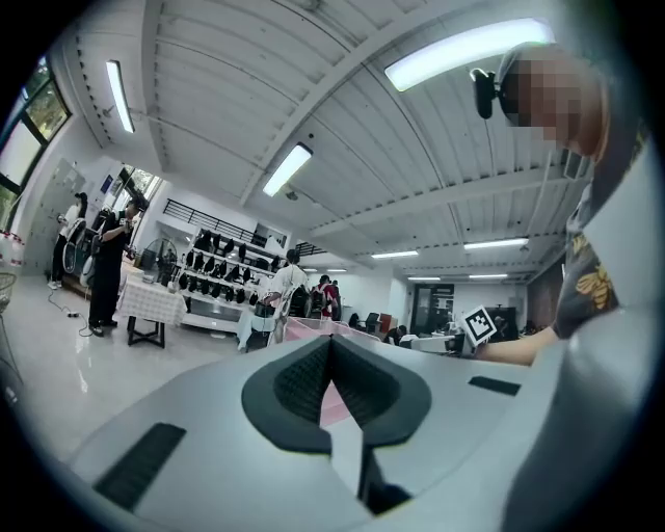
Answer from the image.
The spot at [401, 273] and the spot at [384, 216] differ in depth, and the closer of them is the spot at [384, 216].
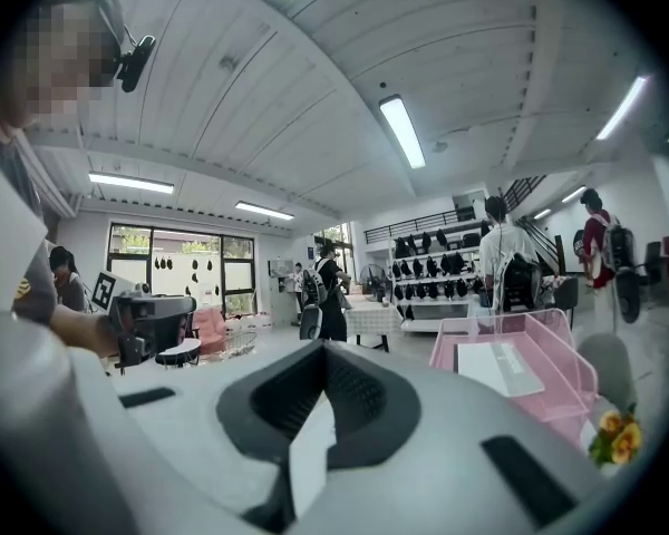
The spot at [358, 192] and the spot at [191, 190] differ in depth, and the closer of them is the spot at [191, 190].
